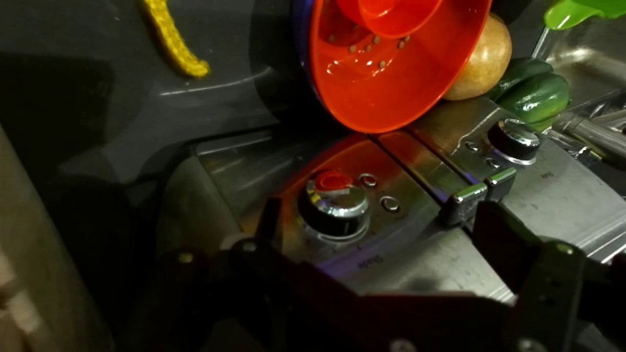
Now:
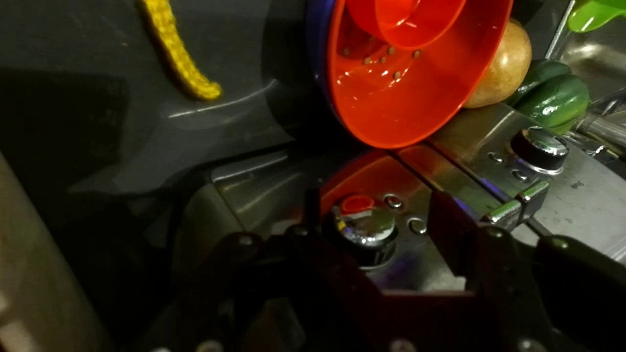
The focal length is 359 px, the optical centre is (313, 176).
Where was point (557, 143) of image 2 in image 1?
[532, 135]
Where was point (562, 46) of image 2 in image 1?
[548, 46]
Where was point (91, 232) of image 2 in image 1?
[80, 201]
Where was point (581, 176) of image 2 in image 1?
[552, 167]
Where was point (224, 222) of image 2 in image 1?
[206, 192]
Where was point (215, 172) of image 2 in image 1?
[200, 147]
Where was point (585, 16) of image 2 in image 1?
[561, 14]
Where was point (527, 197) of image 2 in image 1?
[494, 181]
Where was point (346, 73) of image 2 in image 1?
[335, 62]
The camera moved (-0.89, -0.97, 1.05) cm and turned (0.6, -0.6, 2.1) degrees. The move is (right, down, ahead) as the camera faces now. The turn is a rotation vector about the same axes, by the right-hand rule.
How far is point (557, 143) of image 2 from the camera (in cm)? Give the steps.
Same point in image 1: (532, 135)
Lens distortion: small
With the camera's turn undone = (532, 135) rotated by (-0.6, 0.6, -2.1) degrees = (535, 130)
Disparity in x = 535 - 557 = -22 px
Pixels from centre = 535 - 313 = 222 px
Depth = (focal length * move right - pixels from centre * move ahead) / disparity = (359 * (-0.89) - 222 * 1.05) / (-22) = (-319.51 - 233.1) / (-22) = -552.61 / (-22) = 25.1 cm
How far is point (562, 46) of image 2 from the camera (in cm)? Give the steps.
Same point in image 1: (548, 46)
Lens distortion: small
With the camera's turn undone = (548, 46) rotated by (-0.6, 0.6, -2.1) degrees = (548, 41)
Disparity in x = 548 - 562 = -14 px
Pixels from centre = 548 - 313 = 235 px
Depth = (focal length * move right - pixels from centre * move ahead) / disparity = (359 * (-0.89) - 235 * 1.05) / (-14) = (-319.51 - 246.75) / (-14) = -566.26 / (-14) = 40.4 cm
